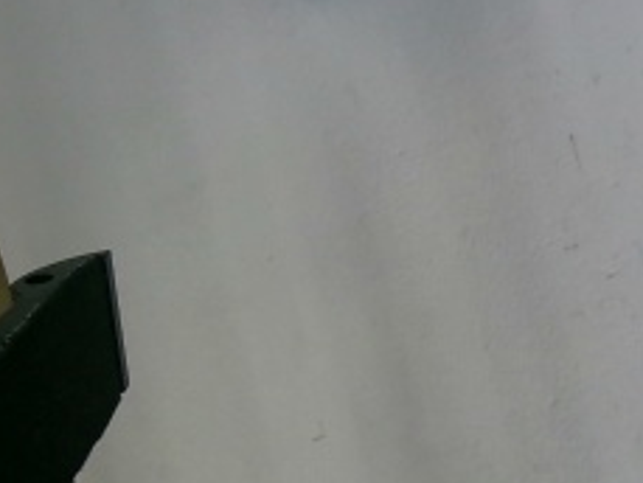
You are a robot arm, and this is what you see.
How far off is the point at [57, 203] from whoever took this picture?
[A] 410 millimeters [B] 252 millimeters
B
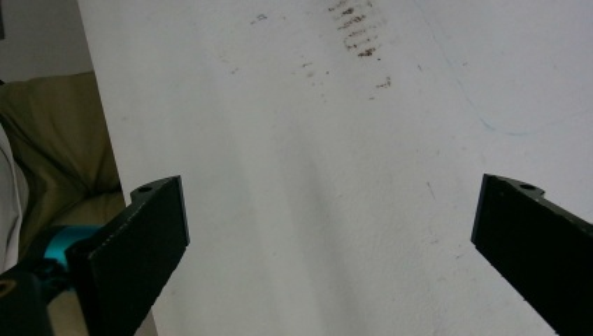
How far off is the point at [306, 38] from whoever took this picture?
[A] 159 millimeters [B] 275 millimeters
B
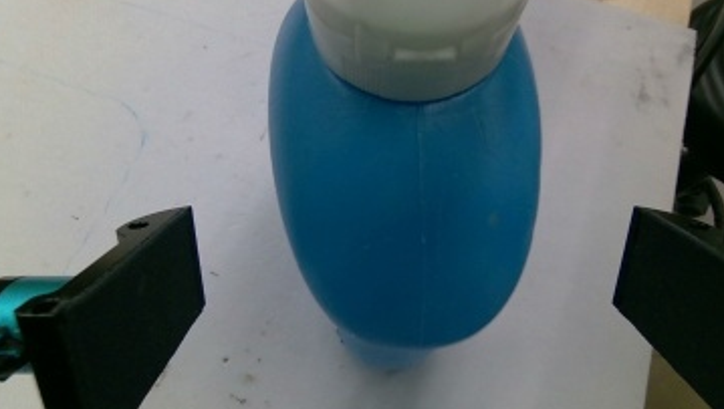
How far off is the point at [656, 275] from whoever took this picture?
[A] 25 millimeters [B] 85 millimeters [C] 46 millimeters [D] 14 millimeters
B
